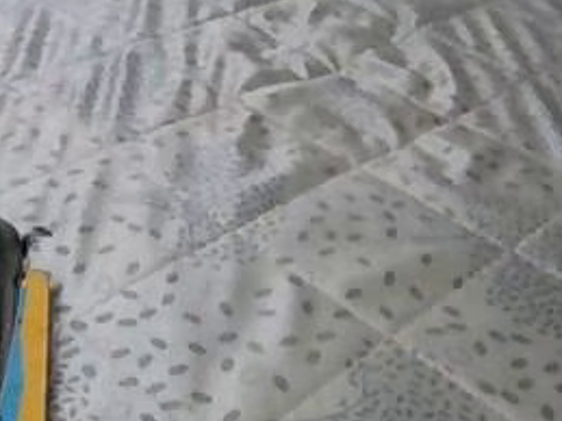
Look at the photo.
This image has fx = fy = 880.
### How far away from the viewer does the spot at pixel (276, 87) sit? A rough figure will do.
566 millimeters

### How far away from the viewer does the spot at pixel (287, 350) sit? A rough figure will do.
376 millimeters

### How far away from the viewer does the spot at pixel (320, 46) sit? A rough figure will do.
625 millimeters

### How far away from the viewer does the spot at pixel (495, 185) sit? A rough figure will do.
502 millimeters

